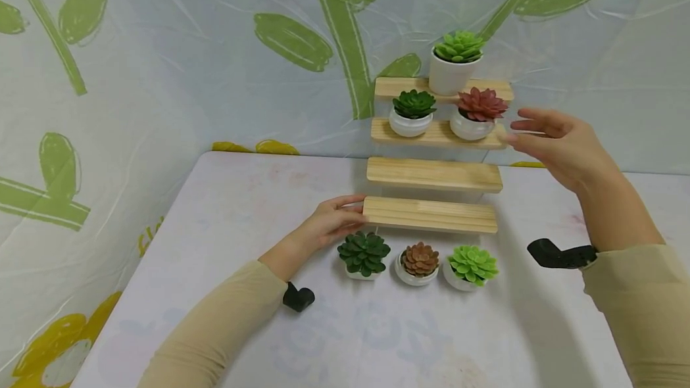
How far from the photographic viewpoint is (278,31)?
43.3cm

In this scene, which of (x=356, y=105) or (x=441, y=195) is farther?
(x=356, y=105)

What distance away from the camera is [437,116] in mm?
512

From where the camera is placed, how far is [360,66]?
1.592 feet

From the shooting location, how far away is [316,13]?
416 mm

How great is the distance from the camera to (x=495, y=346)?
408 millimetres

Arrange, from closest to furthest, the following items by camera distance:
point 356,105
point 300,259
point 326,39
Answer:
point 300,259 < point 326,39 < point 356,105

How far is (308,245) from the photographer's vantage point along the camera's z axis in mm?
414

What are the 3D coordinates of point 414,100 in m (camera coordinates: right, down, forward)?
(0.095, -0.141, 0.433)

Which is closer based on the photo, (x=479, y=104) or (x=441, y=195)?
(x=479, y=104)

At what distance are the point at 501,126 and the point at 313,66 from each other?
30.4 cm

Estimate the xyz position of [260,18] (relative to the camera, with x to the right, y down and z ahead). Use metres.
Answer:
(-0.116, -0.260, 0.416)

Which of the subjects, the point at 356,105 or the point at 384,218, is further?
the point at 356,105

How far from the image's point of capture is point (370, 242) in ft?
1.403

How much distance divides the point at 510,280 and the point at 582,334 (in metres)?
0.104

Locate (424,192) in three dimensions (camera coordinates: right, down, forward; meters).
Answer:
(0.124, -0.003, 0.491)

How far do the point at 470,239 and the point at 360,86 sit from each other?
0.334m

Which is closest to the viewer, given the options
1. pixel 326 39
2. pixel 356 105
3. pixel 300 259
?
pixel 300 259

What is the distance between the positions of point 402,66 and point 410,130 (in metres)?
0.124

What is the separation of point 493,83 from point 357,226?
0.317 m

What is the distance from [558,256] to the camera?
0.346 metres

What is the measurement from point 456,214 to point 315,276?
24.1 cm

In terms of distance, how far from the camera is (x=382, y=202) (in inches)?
19.61
